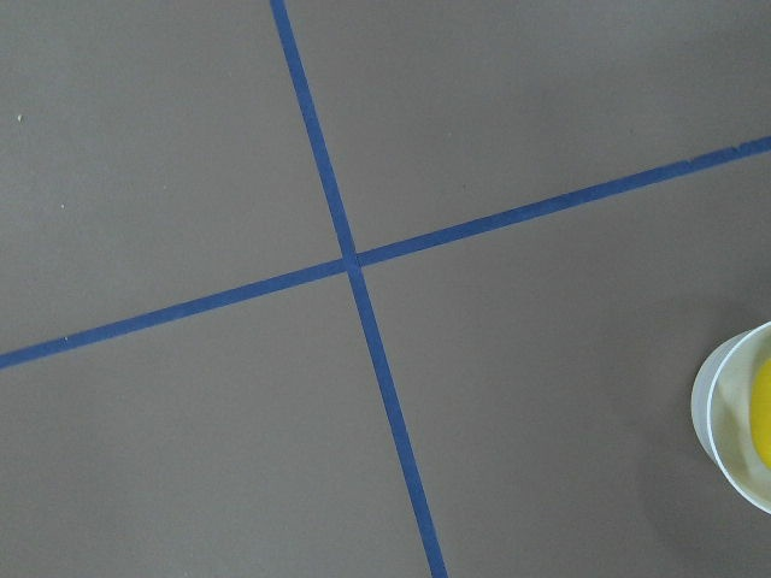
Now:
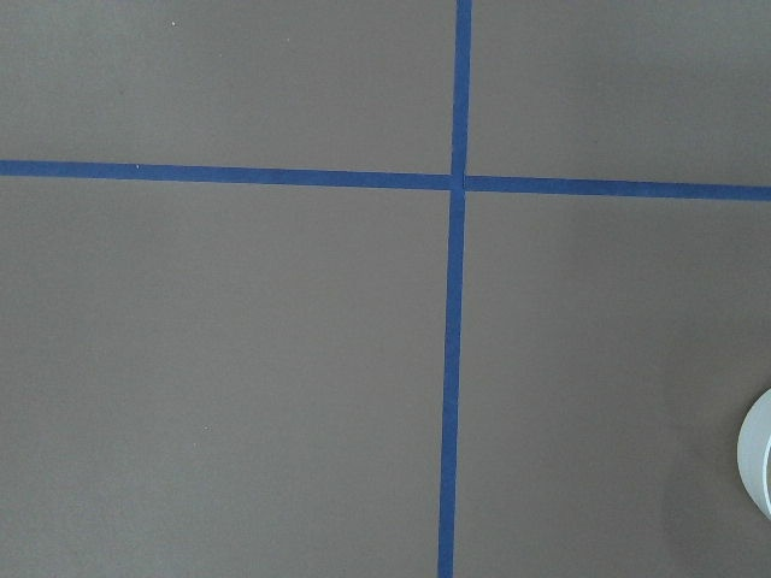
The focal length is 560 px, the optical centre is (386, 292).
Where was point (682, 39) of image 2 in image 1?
[512, 69]
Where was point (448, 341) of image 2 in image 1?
[388, 409]
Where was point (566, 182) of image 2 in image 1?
[449, 230]
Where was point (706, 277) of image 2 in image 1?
[608, 275]
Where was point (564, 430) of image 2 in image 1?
[523, 460]
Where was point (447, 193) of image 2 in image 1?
[345, 274]
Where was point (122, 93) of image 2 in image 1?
[36, 279]
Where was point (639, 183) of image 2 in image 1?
[516, 210]
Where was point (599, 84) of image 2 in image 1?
[450, 134]
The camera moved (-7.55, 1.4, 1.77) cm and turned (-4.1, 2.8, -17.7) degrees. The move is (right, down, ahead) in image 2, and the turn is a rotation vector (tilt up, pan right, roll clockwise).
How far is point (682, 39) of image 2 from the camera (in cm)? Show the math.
Match in image 1: (512, 69)
Lens distortion: small
With the camera's turn undone = (512, 69) rotated by (4.1, -2.8, 17.7) degrees = (556, 71)
Shift in x = 556 − 682 = -126 px
Pixels from centre = 556 − 386 = 170 px
Depth = (focal length × move right − pixels from centre × move ahead) ÷ shift = (560 × (-7.55) − 170 × 1.77) ÷ (-126) = (-4228 − 300.9) ÷ (-126) = -4528.9 ÷ (-126) = 35.9 cm
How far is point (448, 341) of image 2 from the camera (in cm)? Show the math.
Match in image 1: (388, 409)
Lens distortion: small
With the camera's turn undone = (388, 409) rotated by (4.1, -2.8, 17.7) degrees = (332, 360)
Shift in x = 332 − 448 = -116 px
Pixels from centre = 332 − 386 = -54 px
Depth = (focal length × move right − pixels from centre × move ahead) ÷ shift = (560 × (-7.55) − (-54) × 1.77) ÷ (-116) = (-4228 − (-95.58)) ÷ (-116) = -4132.42 ÷ (-116) = 35.6 cm
